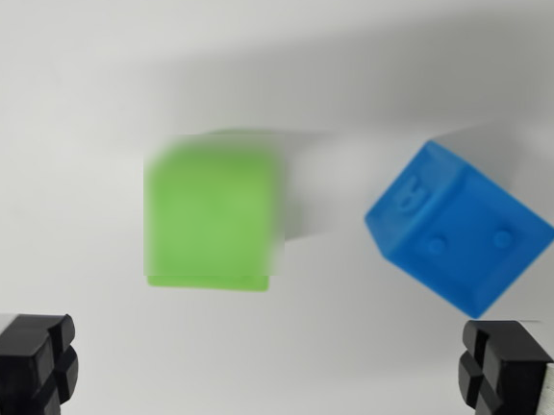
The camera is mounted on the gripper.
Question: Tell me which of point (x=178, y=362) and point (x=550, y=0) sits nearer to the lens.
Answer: point (x=550, y=0)

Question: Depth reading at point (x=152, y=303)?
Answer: approx. 282 mm

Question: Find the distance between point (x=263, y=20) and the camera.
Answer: approx. 237 mm

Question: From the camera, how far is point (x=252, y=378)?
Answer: approx. 295 mm

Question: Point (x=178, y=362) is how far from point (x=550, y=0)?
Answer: approx. 276 mm

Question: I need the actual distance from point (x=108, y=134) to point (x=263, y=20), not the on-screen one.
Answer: approx. 98 mm

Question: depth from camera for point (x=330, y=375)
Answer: approx. 293 mm

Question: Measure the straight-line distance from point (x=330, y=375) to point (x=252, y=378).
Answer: approx. 47 mm

